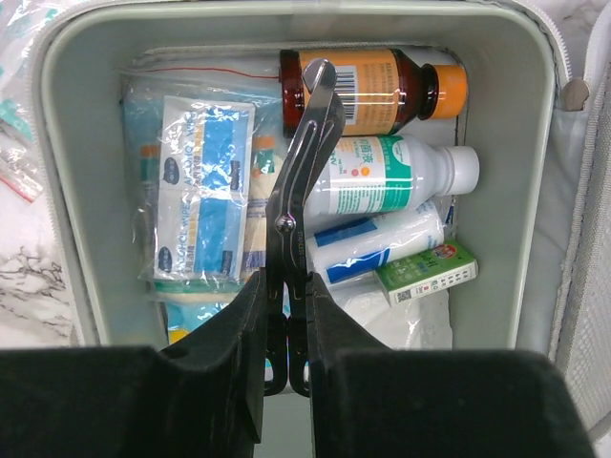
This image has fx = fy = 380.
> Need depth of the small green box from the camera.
22.4 centimetres
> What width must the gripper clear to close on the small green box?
2.5 centimetres
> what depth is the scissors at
12.1 centimetres
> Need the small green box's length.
5.8 centimetres
